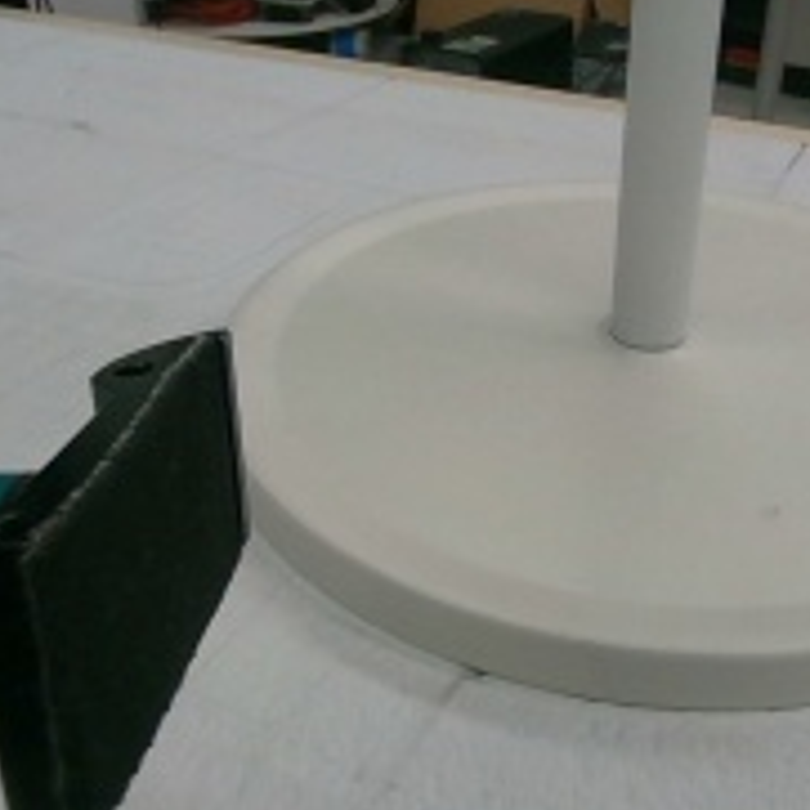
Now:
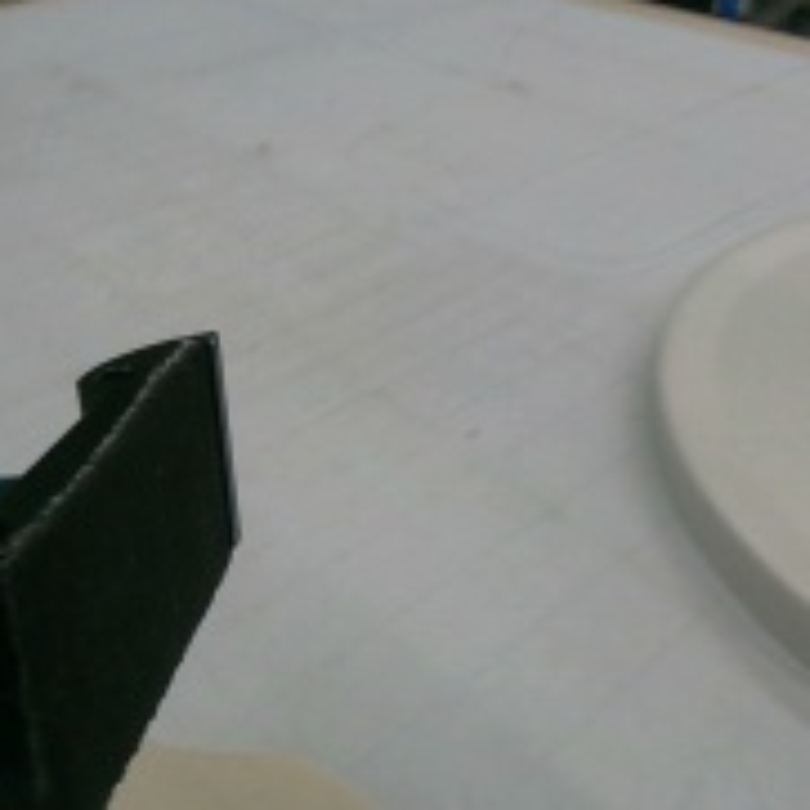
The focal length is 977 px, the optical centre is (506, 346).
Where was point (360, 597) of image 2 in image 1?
out of view
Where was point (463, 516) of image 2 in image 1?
hidden
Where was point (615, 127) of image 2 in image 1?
[187, 155]
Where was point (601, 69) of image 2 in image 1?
[174, 102]
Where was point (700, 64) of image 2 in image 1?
[275, 90]
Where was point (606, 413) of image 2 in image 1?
hidden
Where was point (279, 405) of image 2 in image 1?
out of view
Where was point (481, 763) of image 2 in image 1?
hidden
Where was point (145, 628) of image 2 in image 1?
on the gripper
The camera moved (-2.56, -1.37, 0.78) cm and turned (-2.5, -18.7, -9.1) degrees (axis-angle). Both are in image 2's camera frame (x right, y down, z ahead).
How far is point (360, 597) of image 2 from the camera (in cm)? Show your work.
Same point in image 1: out of view, so can't triangulate
Depth by eye ≈ 18.2 cm
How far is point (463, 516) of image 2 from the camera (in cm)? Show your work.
Same point in image 1: hidden, so can't triangulate
Depth by eye ≈ 20.0 cm
